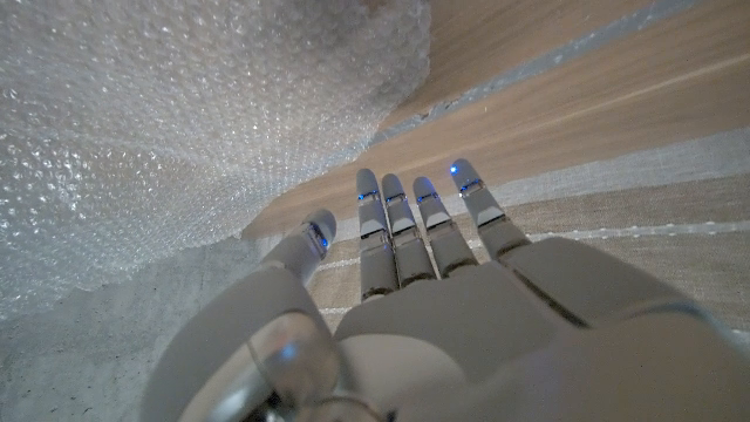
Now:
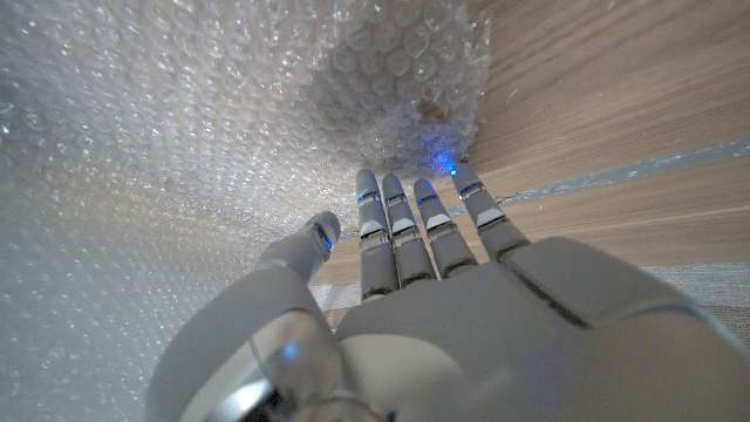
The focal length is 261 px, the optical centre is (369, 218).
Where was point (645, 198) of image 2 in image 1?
[574, 86]
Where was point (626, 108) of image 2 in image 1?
out of view
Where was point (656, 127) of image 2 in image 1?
[568, 3]
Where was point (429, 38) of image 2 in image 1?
out of view
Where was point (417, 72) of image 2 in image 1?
out of view
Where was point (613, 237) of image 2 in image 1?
[556, 132]
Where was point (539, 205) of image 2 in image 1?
[484, 106]
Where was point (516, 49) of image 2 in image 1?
out of view
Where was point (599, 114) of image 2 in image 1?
out of view
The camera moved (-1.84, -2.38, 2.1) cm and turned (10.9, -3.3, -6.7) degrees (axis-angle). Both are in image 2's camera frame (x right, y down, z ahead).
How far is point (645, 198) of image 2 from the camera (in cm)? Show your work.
In image 1: (574, 86)
Lens distortion: small, but non-square pixels can throw off triangulation
Estimated depth ≈ 19.6 cm
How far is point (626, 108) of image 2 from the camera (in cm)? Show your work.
In image 1: out of view, so can't triangulate
Estimated depth ≈ 12.7 cm
